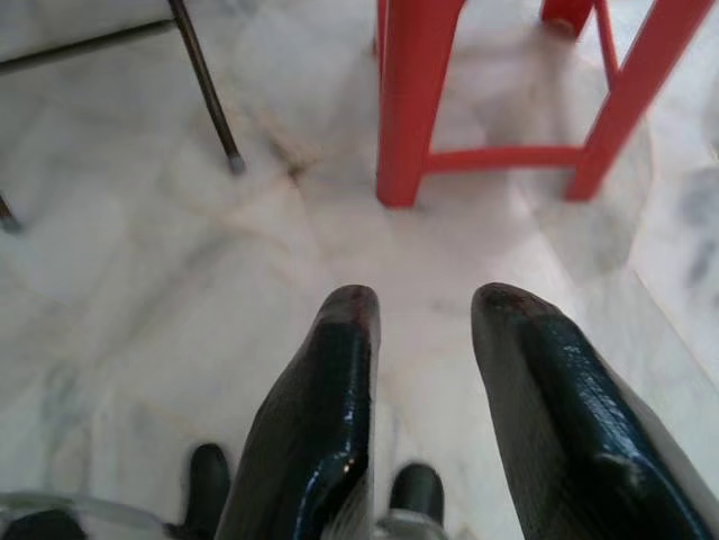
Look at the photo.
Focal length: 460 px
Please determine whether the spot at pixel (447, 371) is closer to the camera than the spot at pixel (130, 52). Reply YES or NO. YES
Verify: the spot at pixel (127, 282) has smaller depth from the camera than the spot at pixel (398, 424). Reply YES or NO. NO
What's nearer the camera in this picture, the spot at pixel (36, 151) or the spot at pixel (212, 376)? spot at pixel (212, 376)
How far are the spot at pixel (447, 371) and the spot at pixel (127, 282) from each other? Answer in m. 0.544
